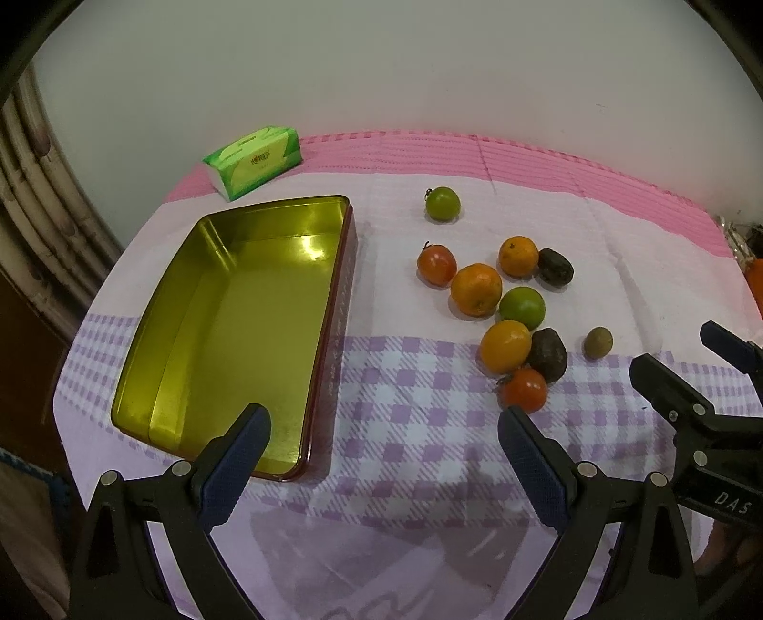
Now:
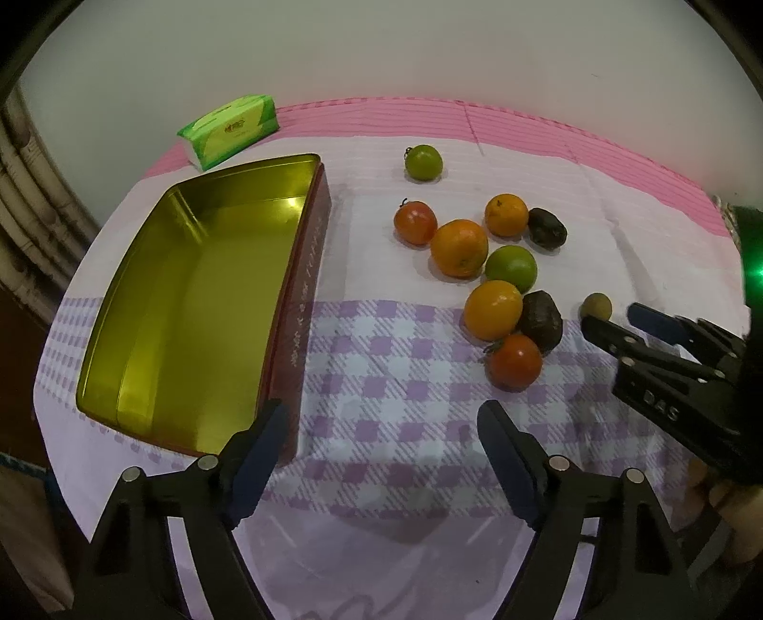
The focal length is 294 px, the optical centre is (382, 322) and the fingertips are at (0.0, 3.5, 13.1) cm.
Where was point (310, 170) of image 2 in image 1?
[340, 212]
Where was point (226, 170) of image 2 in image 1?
[258, 206]
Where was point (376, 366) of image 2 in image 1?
[402, 396]
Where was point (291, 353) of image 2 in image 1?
[328, 383]
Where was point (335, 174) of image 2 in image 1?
[359, 212]
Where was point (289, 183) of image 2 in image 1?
[317, 222]
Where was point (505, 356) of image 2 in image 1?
[515, 386]
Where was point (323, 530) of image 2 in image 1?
[353, 539]
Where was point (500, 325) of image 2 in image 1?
[511, 359]
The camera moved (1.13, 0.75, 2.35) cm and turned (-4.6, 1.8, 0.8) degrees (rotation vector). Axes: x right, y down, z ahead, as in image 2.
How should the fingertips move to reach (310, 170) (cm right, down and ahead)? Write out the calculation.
Match in image 1: (340, 212)
Lens distortion: too large to triangulate
Depth: about 22.4 cm
Right of the camera: about -6.3 cm
Down from the camera: about -13.2 cm
Offset = (right, down, depth) - fingertips = (-6.3, -13.2, 22.4) - (0.0, 3.5, 13.1) = (-6.3, -16.7, 9.3) cm
Between the fingers? no
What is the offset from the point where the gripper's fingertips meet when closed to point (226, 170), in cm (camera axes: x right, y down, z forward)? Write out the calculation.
Match in image 1: (258, 206)
Lens distortion: too large to triangulate
Depth: about 21.7 cm
Right of the camera: about -14.5 cm
Down from the camera: about -14.1 cm
Offset = (right, down, depth) - fingertips = (-14.5, -14.1, 21.7) - (0.0, 3.5, 13.1) = (-14.5, -17.6, 8.6) cm
Between the fingers? no
